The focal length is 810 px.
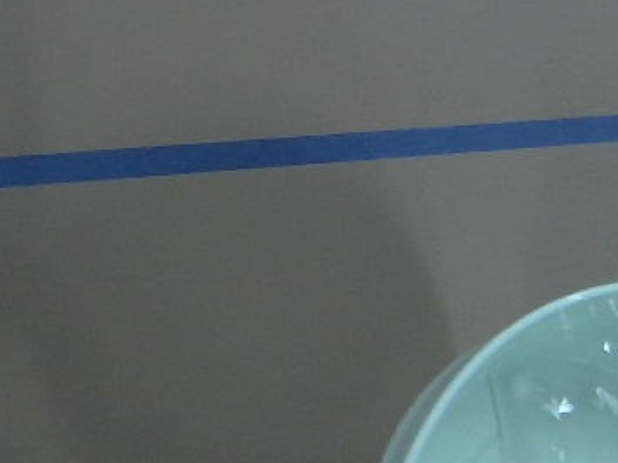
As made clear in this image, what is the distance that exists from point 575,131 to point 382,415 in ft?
0.405

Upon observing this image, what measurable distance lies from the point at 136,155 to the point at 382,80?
0.089 meters

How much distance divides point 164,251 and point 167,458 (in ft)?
0.213

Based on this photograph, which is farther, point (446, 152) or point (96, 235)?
point (446, 152)

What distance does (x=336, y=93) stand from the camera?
0.278m

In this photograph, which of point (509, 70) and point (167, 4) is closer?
point (167, 4)

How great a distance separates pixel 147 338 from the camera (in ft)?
0.862

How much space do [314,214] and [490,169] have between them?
66mm

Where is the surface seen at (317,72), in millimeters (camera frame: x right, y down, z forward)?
(3, -55, 277)

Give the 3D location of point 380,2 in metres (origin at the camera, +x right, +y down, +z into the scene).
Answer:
(0.026, -0.082, 0.283)

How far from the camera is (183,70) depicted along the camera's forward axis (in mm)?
270

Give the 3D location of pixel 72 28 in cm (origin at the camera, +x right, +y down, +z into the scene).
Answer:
(-7.8, -6.7, 26.4)

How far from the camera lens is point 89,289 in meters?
0.260

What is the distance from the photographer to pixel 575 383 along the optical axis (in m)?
0.244

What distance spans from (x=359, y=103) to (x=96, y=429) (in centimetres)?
13.7

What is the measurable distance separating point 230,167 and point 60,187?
5.5 cm

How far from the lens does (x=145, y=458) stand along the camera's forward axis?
261 millimetres

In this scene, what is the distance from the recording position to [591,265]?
290 mm

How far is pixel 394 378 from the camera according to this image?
27.5cm

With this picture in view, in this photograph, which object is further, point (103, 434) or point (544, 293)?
point (544, 293)

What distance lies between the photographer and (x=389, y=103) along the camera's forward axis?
281mm
